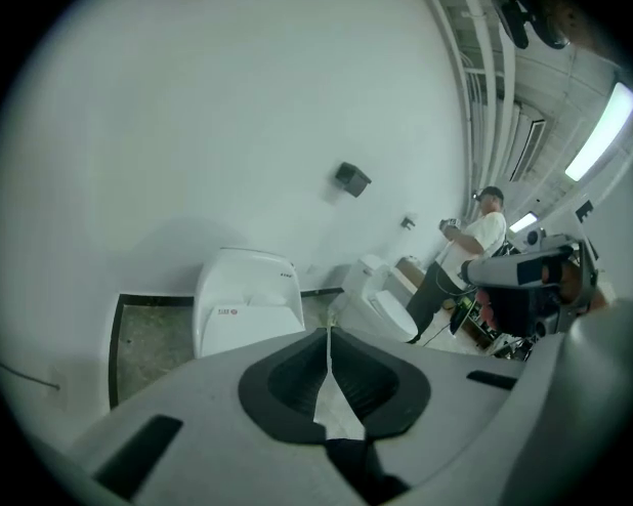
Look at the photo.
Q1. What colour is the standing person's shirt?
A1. White

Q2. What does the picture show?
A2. A fisheye view from a gripper shows white bathroom fixtures along a plain wall, with a person in a cap standing to the right.

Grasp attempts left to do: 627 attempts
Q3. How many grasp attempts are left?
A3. There are 627 grasp attempts left.

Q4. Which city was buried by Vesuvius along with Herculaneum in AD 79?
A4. Pompeii was buried along with Herculaneum.

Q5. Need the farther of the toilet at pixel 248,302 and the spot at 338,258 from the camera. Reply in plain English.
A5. The spot at 338,258, it's more distant.

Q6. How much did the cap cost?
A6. The photo can't tell that

